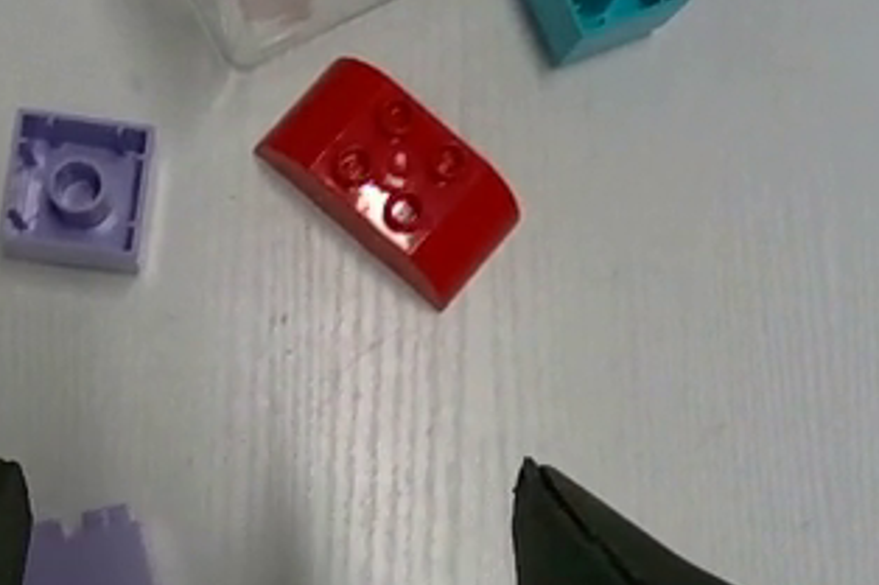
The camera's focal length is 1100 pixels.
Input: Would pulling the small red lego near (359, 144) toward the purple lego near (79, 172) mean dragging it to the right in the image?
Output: no
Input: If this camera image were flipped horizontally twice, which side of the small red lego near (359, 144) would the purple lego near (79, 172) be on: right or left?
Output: left
